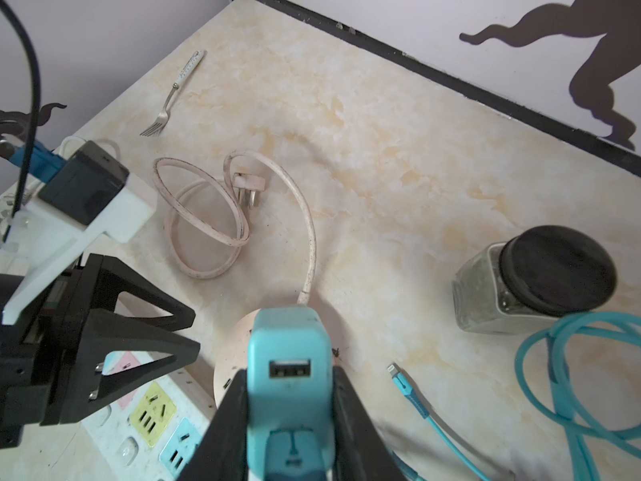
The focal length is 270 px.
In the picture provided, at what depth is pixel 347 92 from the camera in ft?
1.154

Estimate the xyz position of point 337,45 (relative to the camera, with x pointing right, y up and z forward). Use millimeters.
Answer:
(22, 268, 387)

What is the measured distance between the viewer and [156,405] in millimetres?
219

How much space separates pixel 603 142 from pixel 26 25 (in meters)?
0.762

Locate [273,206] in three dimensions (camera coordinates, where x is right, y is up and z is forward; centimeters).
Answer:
(-5.6, 3.7, 30.6)

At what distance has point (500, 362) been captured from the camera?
0.230 meters

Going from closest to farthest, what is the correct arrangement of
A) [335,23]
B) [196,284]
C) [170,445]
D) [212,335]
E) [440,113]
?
[170,445] < [212,335] < [196,284] < [440,113] < [335,23]

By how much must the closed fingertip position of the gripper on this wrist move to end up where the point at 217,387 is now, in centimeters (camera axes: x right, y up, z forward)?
(-7.4, -6.8, 12.4)

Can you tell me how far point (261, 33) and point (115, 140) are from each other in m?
0.291

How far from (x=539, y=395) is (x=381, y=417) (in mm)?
113

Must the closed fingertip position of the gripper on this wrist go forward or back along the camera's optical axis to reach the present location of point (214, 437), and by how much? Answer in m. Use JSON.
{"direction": "back", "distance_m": 0.034}

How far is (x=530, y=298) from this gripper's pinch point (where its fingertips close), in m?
0.132

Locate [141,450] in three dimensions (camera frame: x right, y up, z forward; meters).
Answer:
(-0.146, -0.159, 0.209)

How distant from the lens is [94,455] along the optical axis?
0.781 feet

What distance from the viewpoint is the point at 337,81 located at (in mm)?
361

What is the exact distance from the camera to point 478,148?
298mm

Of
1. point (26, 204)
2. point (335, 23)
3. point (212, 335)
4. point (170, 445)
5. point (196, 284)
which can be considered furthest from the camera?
point (335, 23)

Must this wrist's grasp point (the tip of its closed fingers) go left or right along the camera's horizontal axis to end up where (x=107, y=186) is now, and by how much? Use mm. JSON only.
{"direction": "left", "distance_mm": 98}

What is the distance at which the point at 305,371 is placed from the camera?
0.081 m

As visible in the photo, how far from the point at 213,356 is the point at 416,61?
429 mm

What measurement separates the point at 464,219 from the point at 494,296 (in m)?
0.117

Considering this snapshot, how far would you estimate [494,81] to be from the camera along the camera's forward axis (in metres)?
0.333

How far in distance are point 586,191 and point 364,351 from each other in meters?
0.238

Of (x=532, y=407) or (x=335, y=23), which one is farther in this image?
(x=335, y=23)

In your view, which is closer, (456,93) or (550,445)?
(550,445)

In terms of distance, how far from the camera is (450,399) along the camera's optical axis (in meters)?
0.225

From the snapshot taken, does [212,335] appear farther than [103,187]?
Yes
